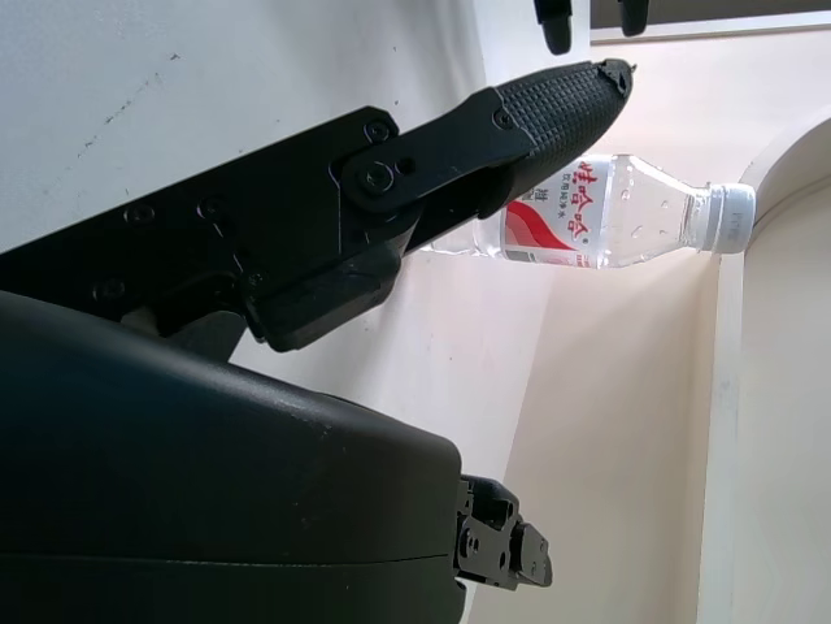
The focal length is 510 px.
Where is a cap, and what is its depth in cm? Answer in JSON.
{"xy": [731, 202], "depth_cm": 23.7}
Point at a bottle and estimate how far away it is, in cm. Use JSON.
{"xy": [607, 213], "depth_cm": 24.5}
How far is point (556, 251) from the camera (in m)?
0.26
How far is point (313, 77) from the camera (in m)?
0.20
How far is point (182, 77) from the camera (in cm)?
14.4
